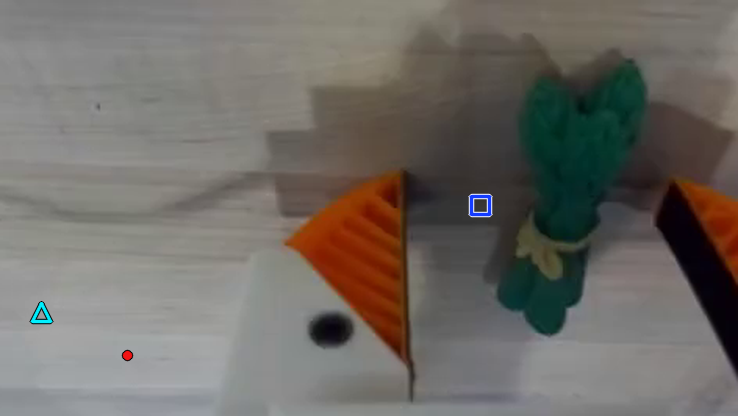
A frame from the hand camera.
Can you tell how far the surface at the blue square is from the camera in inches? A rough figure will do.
Close to 8 in.
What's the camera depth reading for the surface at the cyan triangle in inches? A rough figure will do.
Depth: 9 in.
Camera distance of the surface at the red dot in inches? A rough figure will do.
It's about 10 in away.
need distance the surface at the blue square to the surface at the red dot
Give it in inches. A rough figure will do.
Somewhere around 6 in.
